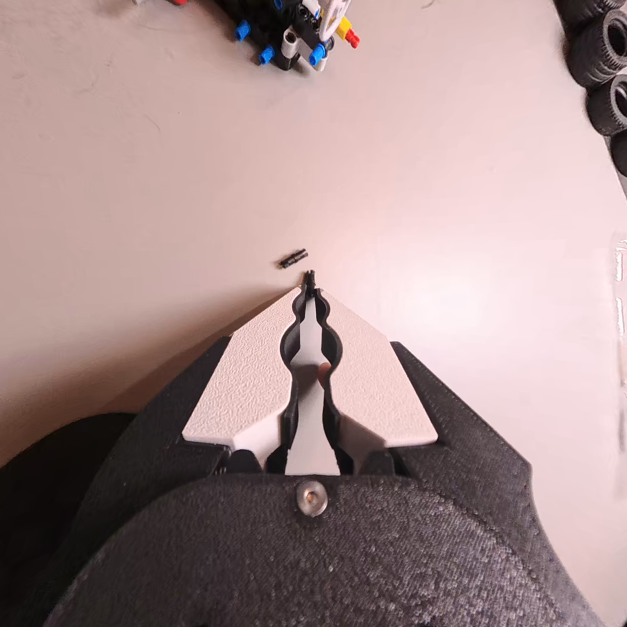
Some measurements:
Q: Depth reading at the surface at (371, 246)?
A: 16.8 cm
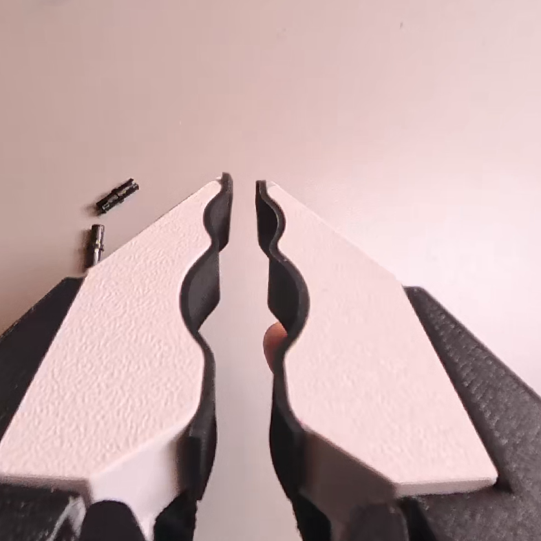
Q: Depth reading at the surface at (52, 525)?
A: 6.0 cm
